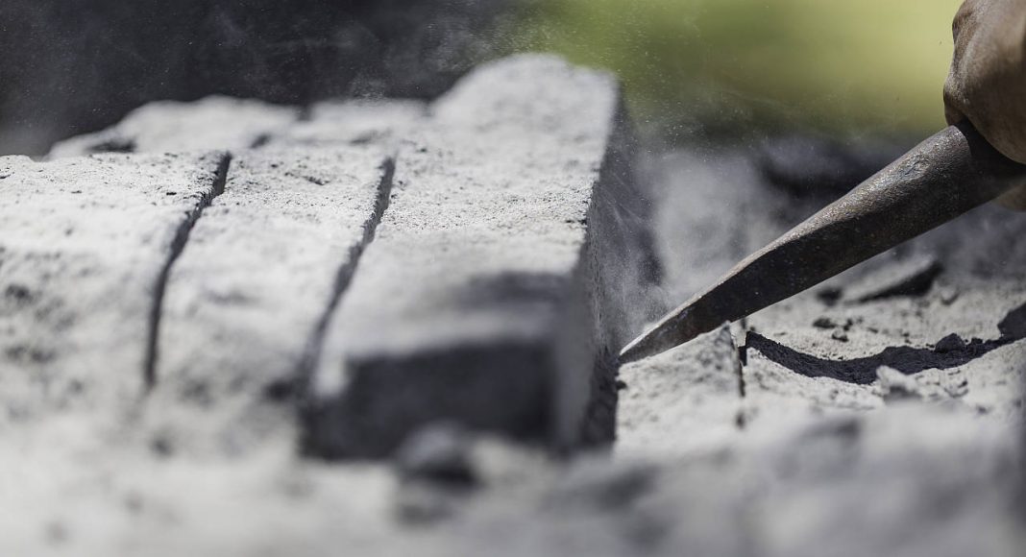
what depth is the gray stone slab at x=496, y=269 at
24.5 inches, roughly.
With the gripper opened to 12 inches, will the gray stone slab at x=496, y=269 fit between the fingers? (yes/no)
yes
